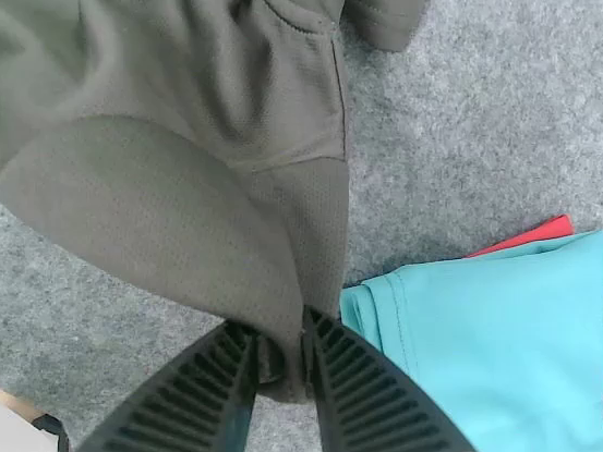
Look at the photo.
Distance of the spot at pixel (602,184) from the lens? 31.3cm
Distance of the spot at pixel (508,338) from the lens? 28.2cm
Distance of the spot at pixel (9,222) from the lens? 24.3cm
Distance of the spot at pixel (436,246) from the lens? 29.5cm
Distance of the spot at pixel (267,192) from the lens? 21.8cm
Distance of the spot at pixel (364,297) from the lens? 25.0cm
